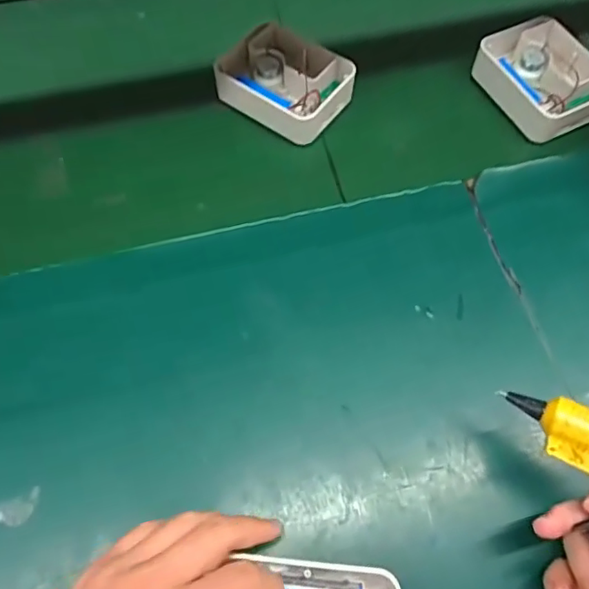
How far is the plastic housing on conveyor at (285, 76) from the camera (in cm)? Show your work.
Endpoints: (231, 49), (340, 113)
Real size: about 13.5 cm
Apparent size = sqrt((340 - 231)^2 + (113 - 49)^2) = 126 px
Focal length: about 540 px
Depth = focal length * real size / apparent size = 540 * 13.5 / 126 = 57.9 cm
